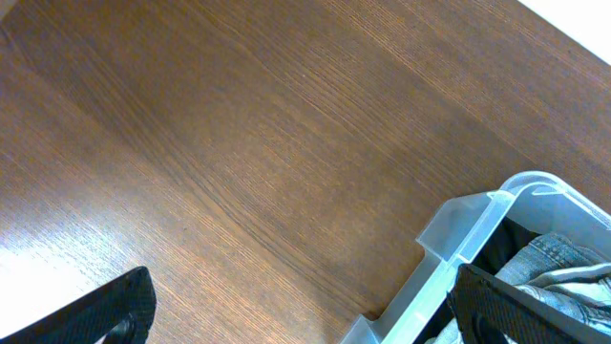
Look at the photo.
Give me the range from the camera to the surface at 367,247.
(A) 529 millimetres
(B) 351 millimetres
B
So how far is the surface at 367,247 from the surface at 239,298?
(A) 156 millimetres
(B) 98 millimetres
A
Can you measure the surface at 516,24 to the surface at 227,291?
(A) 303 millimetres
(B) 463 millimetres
B
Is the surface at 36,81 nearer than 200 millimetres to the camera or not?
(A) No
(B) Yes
A
